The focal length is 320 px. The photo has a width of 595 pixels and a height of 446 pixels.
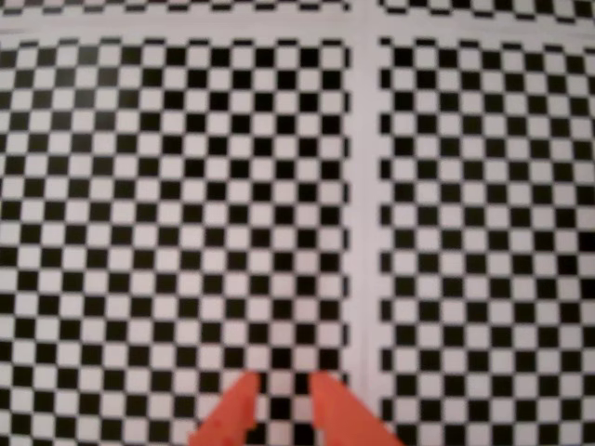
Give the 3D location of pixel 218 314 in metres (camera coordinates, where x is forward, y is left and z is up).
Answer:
(0.086, 0.021, -0.023)

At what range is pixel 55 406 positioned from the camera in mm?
85

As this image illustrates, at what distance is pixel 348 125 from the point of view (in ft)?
0.291

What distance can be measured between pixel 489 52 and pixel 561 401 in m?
0.098

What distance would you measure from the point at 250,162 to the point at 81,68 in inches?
2.16

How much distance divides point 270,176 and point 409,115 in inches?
1.65

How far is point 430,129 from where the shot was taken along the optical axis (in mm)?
89

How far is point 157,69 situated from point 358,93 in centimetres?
5.6

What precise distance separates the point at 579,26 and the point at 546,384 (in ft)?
0.334

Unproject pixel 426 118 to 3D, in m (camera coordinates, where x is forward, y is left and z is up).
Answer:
(0.089, -0.036, 0.030)

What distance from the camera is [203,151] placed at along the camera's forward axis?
89 millimetres

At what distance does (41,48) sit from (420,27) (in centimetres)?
10.8

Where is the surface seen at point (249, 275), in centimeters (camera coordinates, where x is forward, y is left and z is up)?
(8.7, 1.3, -1.3)

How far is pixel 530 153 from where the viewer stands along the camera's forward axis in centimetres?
8.9

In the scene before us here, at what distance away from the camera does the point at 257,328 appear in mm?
87

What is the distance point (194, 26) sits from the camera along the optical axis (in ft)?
0.293

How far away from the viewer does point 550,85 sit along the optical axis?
0.295 ft

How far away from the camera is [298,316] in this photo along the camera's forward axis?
86mm
